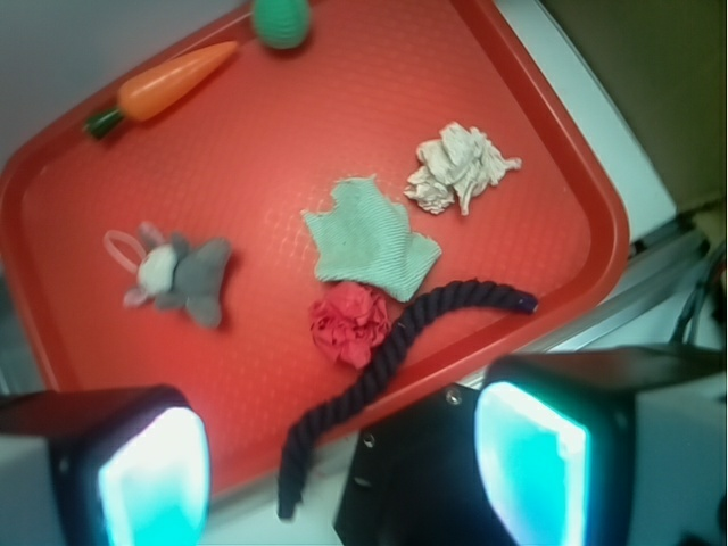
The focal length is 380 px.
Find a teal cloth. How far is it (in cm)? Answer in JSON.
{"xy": [367, 243], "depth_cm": 22.5}
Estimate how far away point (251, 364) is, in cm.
25.6
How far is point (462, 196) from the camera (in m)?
0.231
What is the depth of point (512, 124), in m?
0.255
